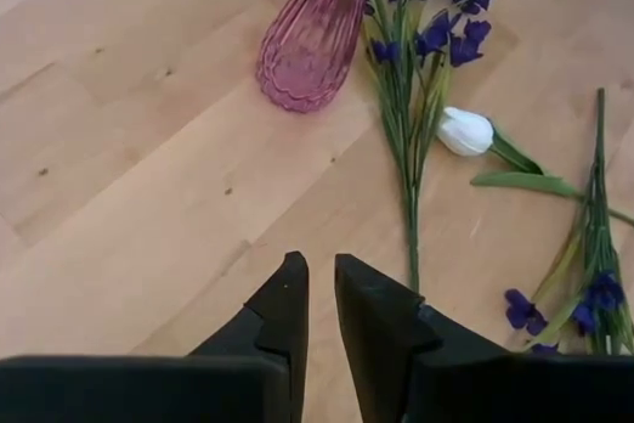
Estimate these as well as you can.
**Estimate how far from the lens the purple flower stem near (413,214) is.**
I'd estimate 29.5 cm.

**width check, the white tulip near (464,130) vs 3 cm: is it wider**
Yes

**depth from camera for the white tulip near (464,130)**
I'd say 30.7 cm.

